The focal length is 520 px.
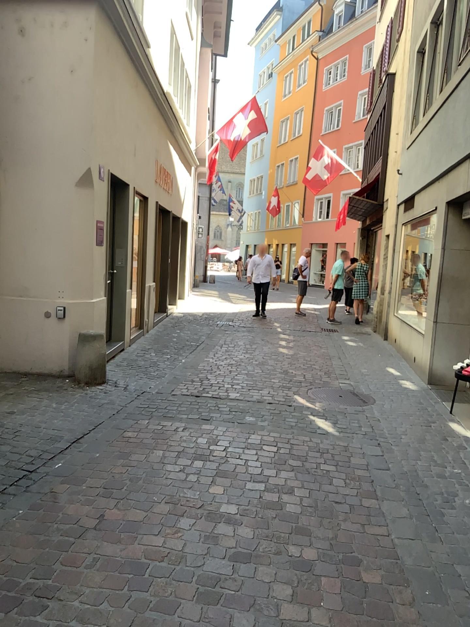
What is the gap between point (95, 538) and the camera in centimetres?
255

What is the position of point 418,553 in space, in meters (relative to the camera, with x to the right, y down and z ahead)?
(0.93, 1.23, 2.66)

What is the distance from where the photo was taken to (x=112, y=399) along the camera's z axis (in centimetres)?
497

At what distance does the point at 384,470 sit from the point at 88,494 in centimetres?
202

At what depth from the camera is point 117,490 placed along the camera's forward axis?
122 inches

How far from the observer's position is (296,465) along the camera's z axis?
367 centimetres

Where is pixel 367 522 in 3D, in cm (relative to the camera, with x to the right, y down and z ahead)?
(73, 117, 294)

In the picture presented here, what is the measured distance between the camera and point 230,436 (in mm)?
4176

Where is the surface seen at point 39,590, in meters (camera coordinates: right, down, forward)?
(-0.81, 1.14, 2.15)

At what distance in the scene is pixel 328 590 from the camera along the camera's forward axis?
2.29 metres

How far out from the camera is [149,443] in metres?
3.90

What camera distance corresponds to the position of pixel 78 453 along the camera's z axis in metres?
3.62

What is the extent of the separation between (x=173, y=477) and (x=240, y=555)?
3.07ft

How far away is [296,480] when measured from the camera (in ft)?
11.2

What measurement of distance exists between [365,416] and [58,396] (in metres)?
2.85
